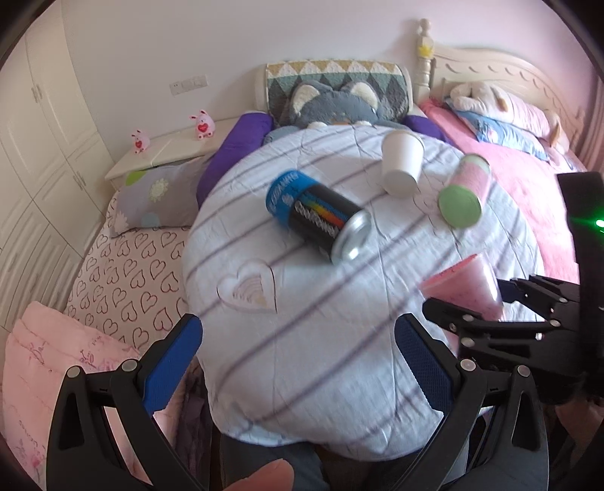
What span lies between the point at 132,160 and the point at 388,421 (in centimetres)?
165.4

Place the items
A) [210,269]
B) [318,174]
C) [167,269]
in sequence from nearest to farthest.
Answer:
[210,269] < [318,174] < [167,269]

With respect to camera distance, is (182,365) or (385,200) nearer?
(182,365)

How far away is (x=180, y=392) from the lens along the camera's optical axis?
0.48 m

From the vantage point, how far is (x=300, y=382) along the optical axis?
18.0 cm

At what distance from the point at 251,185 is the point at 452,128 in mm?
989

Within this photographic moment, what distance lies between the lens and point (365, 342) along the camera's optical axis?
19.5 cm

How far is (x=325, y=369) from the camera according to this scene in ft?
0.60

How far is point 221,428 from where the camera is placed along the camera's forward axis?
0.831 feet

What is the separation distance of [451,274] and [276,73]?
3.678 ft

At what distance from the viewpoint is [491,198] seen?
0.29 m

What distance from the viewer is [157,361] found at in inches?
2.68

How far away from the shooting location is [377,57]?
84.3 centimetres

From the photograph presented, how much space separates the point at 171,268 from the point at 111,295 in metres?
0.34

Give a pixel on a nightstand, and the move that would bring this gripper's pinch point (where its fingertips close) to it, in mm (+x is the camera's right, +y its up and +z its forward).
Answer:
[166, 151], offset (-733, 583, 955)

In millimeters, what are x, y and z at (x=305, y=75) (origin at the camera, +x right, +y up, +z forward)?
(42, 790, 848)

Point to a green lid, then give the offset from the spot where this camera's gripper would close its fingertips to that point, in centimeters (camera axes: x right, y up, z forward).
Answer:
(464, 191), offset (20.6, 10.5, 9.4)

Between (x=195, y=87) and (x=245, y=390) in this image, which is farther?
(x=195, y=87)

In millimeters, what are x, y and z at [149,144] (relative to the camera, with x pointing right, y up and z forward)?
(-986, 698, 1216)
